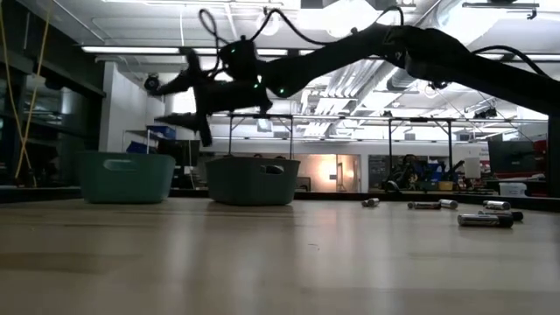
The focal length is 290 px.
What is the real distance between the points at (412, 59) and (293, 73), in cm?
19.6
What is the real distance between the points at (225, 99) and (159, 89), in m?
0.115
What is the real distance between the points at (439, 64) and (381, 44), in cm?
9.6
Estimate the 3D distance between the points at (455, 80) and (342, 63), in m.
0.184
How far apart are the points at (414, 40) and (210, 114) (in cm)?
36.6
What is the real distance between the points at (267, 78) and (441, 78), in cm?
29.3
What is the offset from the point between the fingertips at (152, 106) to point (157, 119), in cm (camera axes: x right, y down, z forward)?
0.6, 2.3, 0.9
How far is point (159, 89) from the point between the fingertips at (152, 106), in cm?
3.8
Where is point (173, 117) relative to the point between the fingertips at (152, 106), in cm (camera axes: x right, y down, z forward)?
3.2, 1.8, 1.8
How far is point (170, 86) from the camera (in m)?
0.504
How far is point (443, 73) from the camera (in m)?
0.448
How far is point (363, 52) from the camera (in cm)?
49.6
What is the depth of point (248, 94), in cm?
54.7
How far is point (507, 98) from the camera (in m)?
0.433
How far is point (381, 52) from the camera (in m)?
0.507
